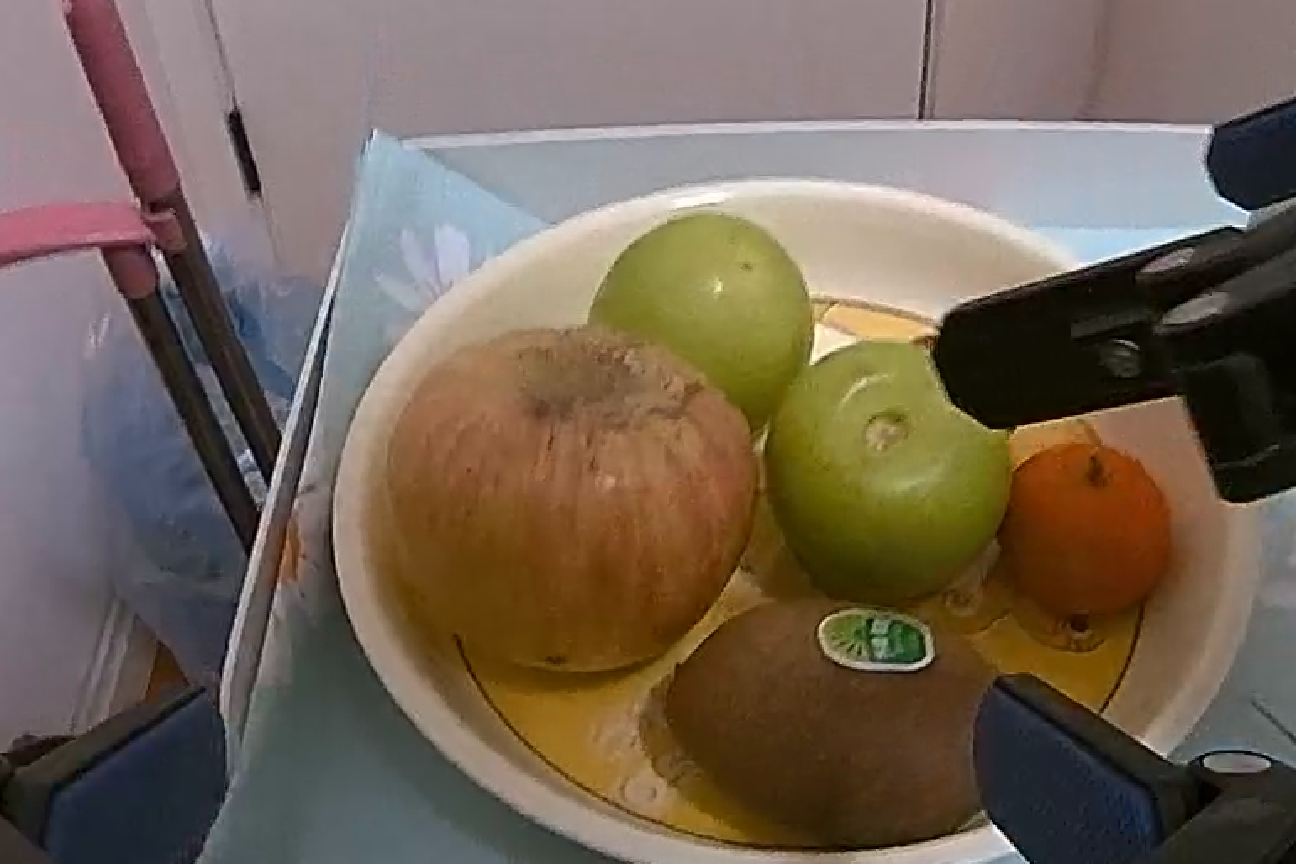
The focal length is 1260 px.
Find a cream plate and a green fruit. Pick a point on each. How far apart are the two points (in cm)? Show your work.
Cream plate: pixel (879, 252), depth ≈ 33.1 cm
Green fruit: pixel (888, 488), depth ≈ 24.2 cm
Offset across the image ≈ 6.1 cm
Depth offset = 33.1 − 24.2 = 8.9 cm
Total distance = √(offset across the image² + depth offset²) = √(6.1² + 8.9²) = 10.8 cm
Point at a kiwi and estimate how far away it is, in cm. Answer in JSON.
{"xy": [842, 745], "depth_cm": 20.8}
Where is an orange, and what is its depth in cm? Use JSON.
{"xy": [1085, 533], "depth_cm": 24.7}
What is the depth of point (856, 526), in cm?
24.3
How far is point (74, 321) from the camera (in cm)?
108.6
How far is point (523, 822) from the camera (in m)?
0.241
